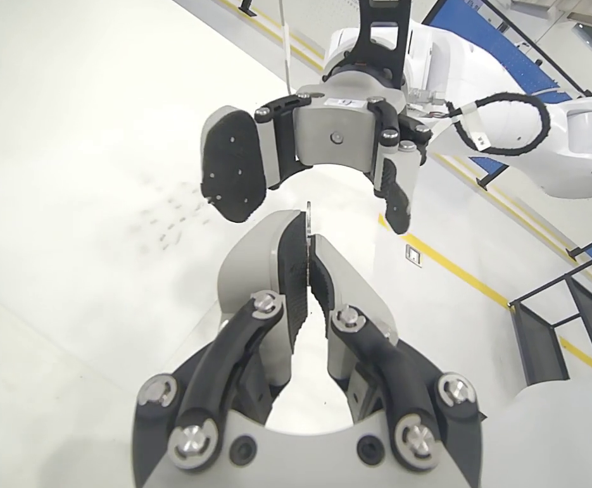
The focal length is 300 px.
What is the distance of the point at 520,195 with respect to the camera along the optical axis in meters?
3.406

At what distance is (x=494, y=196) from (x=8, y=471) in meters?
3.999

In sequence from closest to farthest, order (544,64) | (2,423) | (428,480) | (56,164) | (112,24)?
(428,480)
(2,423)
(56,164)
(112,24)
(544,64)

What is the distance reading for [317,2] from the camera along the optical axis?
2.658 m

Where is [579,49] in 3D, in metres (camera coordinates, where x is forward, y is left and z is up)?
(3.409, -3.659, 2.535)

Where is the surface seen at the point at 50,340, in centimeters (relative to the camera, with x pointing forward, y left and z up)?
(20.3, 16.4, -6.4)

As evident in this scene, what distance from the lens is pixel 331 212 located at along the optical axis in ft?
1.476

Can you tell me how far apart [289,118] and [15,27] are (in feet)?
1.335

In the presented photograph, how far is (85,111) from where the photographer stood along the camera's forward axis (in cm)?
32.2

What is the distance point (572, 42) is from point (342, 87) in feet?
17.762

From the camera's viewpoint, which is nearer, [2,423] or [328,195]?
[2,423]

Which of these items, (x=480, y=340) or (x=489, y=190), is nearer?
(x=480, y=340)

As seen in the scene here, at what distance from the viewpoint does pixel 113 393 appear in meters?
0.205

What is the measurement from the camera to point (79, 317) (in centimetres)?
21.9

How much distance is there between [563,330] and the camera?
2.312 metres

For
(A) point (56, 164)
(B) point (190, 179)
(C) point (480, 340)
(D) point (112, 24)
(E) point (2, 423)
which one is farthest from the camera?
(C) point (480, 340)

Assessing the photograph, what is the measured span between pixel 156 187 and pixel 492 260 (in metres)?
2.666

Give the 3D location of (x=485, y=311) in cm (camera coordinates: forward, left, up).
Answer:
(186.1, -122.2, -43.5)

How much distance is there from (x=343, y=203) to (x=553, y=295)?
2.991 m

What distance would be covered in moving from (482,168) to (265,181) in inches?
146.64

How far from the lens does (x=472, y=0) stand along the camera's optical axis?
2.299m

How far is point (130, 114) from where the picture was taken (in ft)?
1.155

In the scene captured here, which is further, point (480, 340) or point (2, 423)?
point (480, 340)
